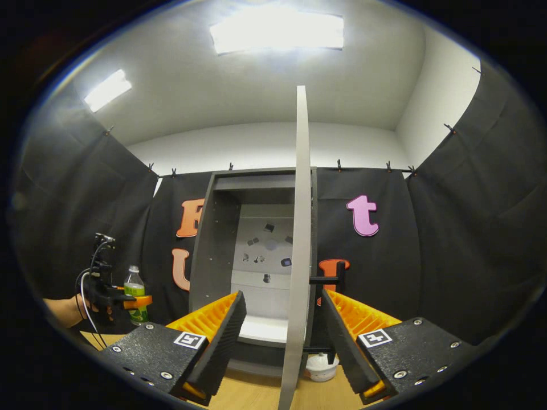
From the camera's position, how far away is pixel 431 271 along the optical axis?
2.300 feet

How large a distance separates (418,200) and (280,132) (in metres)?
1.747

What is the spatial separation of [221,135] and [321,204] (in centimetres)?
182.1

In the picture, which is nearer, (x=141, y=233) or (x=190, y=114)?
(x=141, y=233)

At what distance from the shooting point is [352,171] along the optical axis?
127.0cm

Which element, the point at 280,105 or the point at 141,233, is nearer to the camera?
the point at 141,233

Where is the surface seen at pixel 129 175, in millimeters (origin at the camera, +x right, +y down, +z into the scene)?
(-1135, -268, 1092)

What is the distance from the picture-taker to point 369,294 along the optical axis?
34.20 inches

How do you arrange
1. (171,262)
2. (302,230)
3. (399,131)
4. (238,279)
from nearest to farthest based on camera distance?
(302,230) → (238,279) → (171,262) → (399,131)

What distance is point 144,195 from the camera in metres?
1.250

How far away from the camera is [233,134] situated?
7.273ft

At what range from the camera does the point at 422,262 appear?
0.804 m

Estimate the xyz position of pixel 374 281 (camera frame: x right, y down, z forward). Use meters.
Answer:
(0.603, 0.524, 0.895)

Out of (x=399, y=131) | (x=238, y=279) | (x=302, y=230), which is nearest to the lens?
(x=302, y=230)

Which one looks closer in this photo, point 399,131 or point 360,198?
point 360,198

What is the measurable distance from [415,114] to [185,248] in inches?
105.72

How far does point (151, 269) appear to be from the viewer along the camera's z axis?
1.056 m

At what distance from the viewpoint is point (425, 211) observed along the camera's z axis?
0.886m

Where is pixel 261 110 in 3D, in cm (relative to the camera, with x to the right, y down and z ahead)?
(-16.3, -137.7, 207.3)

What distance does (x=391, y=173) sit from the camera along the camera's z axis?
116.3 centimetres

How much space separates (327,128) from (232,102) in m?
1.269

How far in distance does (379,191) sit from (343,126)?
4.650ft

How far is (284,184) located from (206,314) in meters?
0.615
